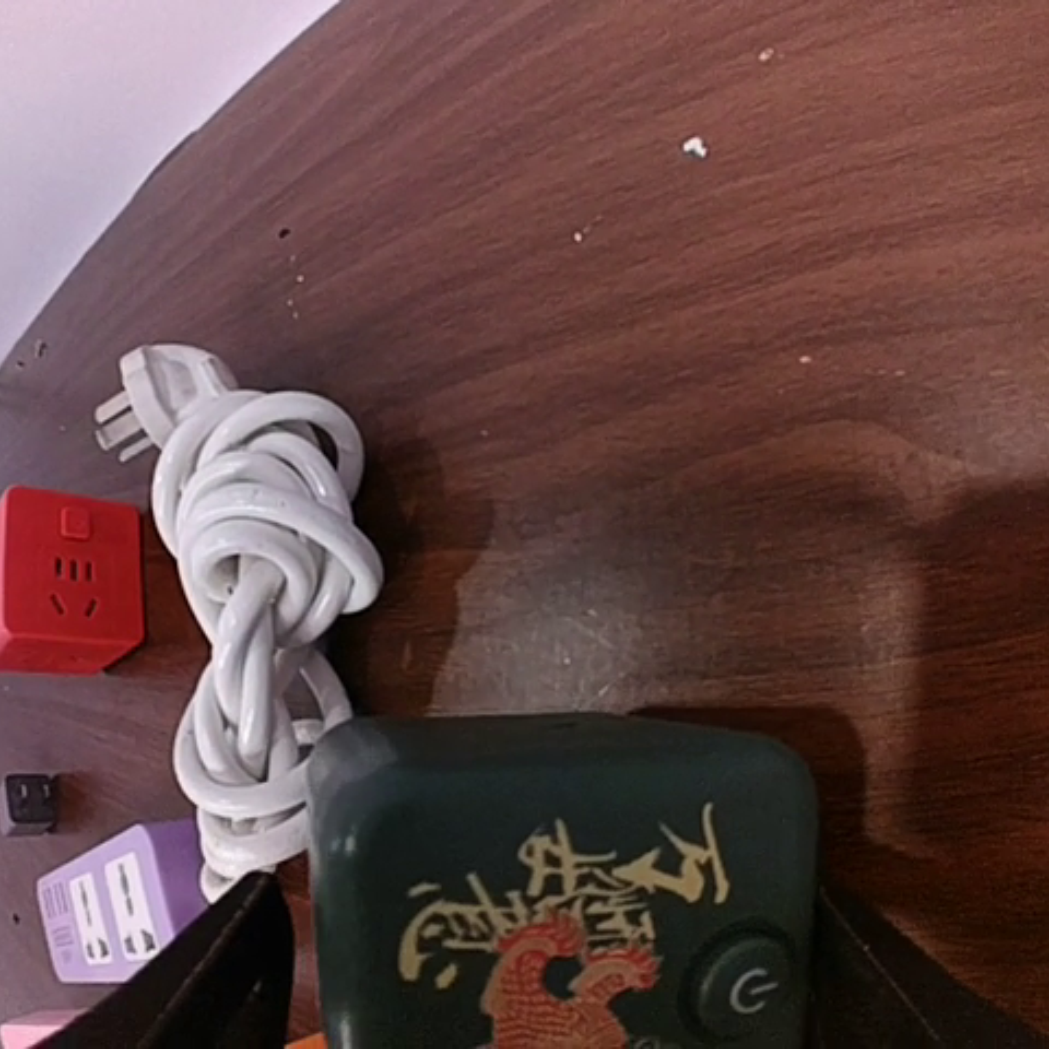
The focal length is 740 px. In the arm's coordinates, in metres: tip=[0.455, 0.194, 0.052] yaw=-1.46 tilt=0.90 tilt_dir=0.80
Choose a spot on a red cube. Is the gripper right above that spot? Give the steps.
Red cube: at (57, 602)
Going straight down, the gripper lands at: (534, 916)
Error right in the image: about -0.217 m
Error up in the image: about 0.061 m
Image right, in the arm's axes = (cos(yaw), sin(yaw)) = (cos(-1.46), sin(-1.46)) = (0.111, -0.994)
Image up, in the arm's axes = (-sin(yaw), cos(yaw)) = (0.994, 0.111)
Move = error right * image right + error up * image up = -0.217 * (0.111, -0.994) + 0.061 * (0.994, 0.111) = (0.037, 0.222) m
Target = tip + move = (0.455, 0.194) + (0.037, 0.222) = (0.492, 0.416) m
Length of the move = sqrt(0.037^2 + 0.222^2) = 0.225 m
Lined up (within 0.02 m)? 0.225 >= 0.02, so no
